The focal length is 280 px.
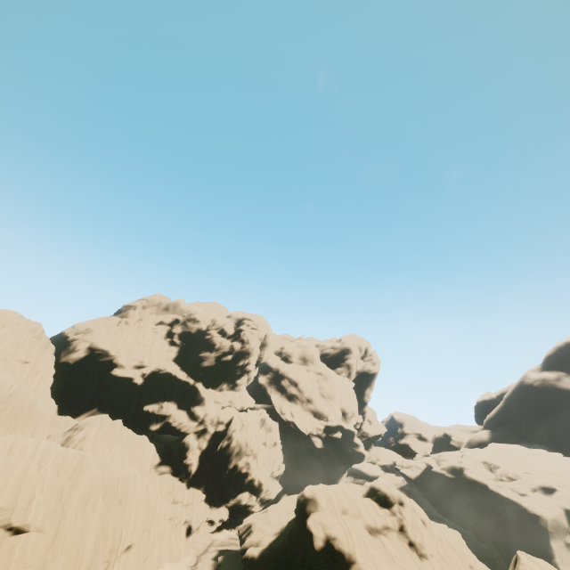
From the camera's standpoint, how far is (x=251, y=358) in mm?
59906

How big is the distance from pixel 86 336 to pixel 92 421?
19228mm

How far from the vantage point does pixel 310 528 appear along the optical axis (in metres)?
25.7

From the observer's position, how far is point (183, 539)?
38188 millimetres

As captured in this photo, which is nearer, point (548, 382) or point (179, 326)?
point (179, 326)

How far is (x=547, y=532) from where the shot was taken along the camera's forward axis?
39031 millimetres

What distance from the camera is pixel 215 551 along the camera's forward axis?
125 feet

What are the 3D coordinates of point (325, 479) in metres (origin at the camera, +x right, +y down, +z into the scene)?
(8.50, 40.82, 59.78)

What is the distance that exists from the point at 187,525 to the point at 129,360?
27240 mm

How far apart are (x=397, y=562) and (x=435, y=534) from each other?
9.55 m

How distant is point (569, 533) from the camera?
128 feet

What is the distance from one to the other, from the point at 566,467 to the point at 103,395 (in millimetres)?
83778

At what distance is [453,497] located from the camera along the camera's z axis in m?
52.7

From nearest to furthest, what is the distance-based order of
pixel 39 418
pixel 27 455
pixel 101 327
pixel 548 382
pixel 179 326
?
pixel 27 455, pixel 39 418, pixel 101 327, pixel 179 326, pixel 548 382

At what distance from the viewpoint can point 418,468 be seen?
2419 inches

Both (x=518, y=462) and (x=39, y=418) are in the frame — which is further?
(x=518, y=462)

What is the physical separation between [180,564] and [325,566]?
19.9 meters

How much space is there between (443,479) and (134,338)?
66.0m

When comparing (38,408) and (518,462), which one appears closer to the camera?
(38,408)

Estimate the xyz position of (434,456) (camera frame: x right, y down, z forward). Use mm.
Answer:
(31603, 36319, 60375)

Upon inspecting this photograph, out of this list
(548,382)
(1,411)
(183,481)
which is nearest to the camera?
(1,411)

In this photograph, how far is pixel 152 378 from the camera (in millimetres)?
51812

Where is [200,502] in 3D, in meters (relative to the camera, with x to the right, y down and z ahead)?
(-12.85, 33.24, 43.50)
